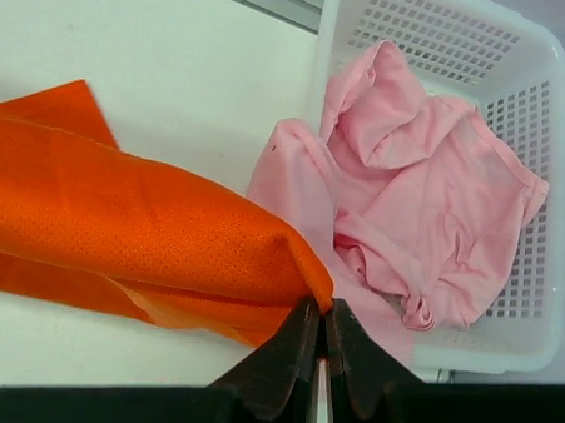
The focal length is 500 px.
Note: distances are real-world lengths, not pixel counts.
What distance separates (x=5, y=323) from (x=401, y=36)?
454 millimetres

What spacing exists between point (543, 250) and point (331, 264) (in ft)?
0.716

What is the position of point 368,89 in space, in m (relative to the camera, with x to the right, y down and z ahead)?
(0.083, -0.116, 0.469)

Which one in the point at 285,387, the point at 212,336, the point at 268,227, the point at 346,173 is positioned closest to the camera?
the point at 285,387

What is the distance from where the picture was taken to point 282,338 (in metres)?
0.103

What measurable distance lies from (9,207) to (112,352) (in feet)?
1.018

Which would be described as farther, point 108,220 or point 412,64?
point 412,64

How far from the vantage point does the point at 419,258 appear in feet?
1.604

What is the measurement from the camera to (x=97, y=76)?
0.471 metres

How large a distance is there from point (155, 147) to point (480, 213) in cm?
33.9

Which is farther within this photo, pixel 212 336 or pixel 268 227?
pixel 212 336

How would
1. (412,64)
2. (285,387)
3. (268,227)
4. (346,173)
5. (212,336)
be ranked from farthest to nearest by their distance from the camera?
(412,64), (346,173), (212,336), (268,227), (285,387)

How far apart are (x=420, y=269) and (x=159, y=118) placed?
28.2cm

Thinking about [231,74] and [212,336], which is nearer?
[212,336]

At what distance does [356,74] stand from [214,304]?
324 millimetres

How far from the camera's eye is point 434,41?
51.6 centimetres

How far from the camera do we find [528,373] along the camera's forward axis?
455mm

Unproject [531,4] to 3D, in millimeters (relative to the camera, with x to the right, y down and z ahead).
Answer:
(247, -206, 478)

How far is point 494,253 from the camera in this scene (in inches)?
19.17

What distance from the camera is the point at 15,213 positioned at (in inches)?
5.77

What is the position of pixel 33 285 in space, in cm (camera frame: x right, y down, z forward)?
(-20.3, 6.1, 41.5)

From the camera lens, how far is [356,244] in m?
0.437

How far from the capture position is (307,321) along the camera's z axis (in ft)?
0.374
